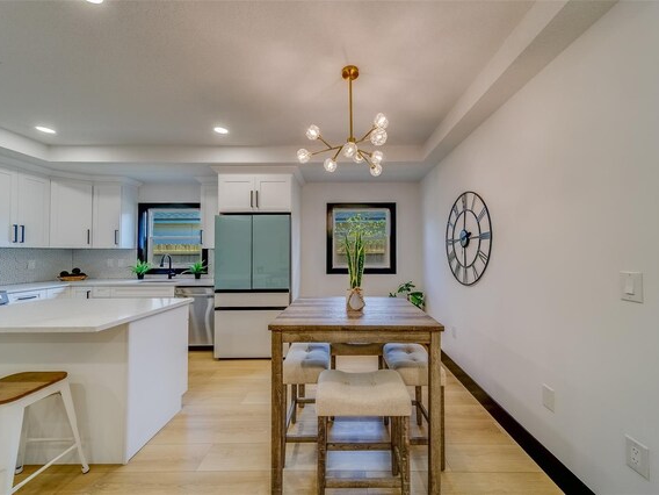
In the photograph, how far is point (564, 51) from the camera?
5.35 ft

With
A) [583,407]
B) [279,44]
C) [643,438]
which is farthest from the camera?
[279,44]

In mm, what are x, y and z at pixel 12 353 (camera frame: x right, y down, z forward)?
(-1873, 628, 1901)

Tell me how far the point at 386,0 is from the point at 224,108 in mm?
1713

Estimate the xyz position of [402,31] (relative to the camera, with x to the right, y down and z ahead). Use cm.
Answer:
(42, -124, 176)

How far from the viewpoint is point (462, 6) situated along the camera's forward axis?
1.58 meters

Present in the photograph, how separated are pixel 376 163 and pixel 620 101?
4.66 ft

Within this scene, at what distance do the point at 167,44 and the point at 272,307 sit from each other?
8.84 ft

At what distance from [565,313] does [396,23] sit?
184 cm

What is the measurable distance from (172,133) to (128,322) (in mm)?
2214

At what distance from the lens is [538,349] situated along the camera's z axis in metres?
1.85

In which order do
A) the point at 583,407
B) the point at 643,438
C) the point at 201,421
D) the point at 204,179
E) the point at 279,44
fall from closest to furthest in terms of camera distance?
the point at 643,438, the point at 583,407, the point at 279,44, the point at 201,421, the point at 204,179

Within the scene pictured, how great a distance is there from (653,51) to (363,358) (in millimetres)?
3353

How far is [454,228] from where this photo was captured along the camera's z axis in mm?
3153

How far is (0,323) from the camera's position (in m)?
1.76

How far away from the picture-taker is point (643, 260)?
1.21 metres

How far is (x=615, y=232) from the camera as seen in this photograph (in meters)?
1.33

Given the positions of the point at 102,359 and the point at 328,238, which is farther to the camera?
the point at 328,238

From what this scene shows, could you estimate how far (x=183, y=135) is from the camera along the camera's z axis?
3368 mm

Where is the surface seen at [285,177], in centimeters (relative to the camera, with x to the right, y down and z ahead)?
(-53, -87, 384)

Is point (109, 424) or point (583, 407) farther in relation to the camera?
point (109, 424)

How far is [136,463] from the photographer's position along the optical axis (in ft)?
6.34
